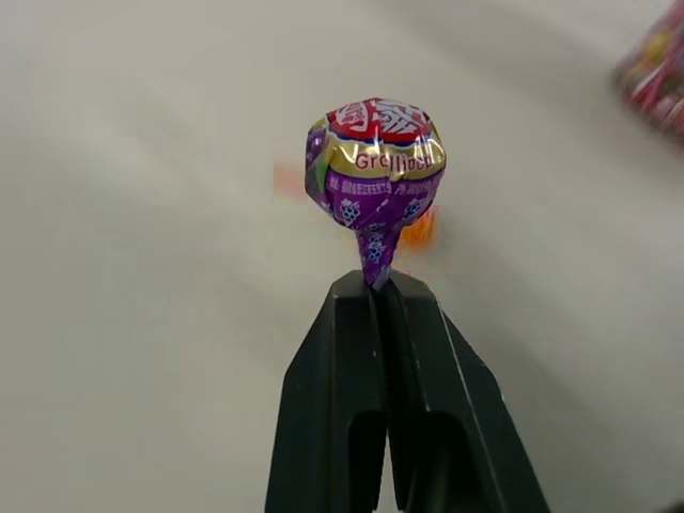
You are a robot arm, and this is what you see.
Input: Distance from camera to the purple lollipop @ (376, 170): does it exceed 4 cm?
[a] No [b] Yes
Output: b
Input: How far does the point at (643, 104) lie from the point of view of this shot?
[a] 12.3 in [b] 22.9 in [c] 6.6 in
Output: a
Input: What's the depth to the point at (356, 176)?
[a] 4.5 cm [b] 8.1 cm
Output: b
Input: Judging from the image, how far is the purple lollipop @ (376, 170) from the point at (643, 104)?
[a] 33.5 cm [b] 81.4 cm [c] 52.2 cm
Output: a
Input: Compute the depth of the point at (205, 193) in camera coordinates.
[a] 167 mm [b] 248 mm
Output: a
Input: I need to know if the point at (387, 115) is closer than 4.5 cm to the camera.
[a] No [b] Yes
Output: a
